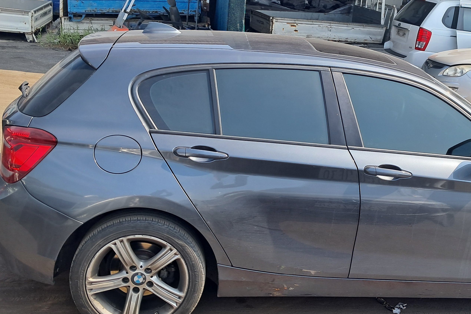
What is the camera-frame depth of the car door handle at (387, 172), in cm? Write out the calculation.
Edge pixels: (363, 169), (411, 176)
True size across the view ~ 23.5 cm
Size in pixels = sqrt((411 - 363)**2 + (176 - 169)**2) = 49 px
Focal length ~ 590 px
Distance from the camera = focal length * true size / size in pixels = 590 * 23.5 / 49 = 283.0 cm
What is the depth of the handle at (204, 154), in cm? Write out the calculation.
Edge pixels: (173, 151), (227, 158)
True size across the view ~ 25.4 cm
Size in pixels = sqrt((227 - 173)**2 + (158 - 151)**2) = 54 px
Distance from the camera = focal length * true size / size in pixels = 590 * 25.4 / 54 = 277.5 cm
